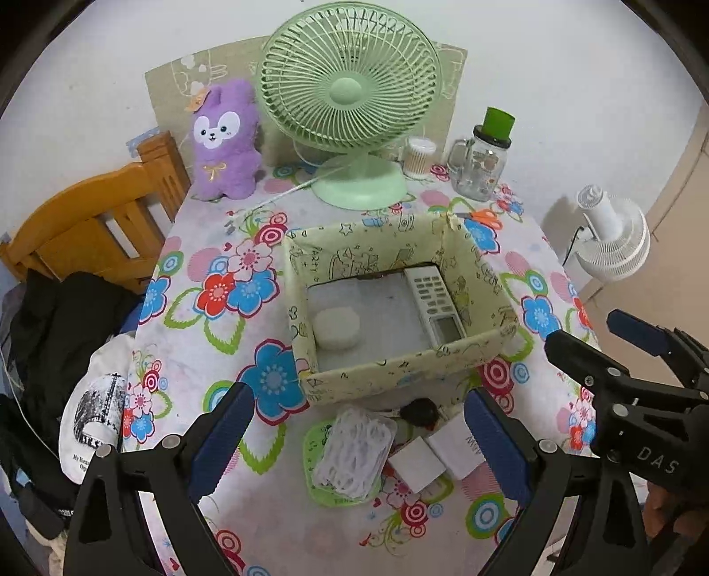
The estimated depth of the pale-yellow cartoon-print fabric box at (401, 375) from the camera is 0.214 m.
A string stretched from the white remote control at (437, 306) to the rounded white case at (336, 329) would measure 0.117 m.
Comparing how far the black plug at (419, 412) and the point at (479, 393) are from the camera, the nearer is the point at (479, 393).
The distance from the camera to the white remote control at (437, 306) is 0.302 m.
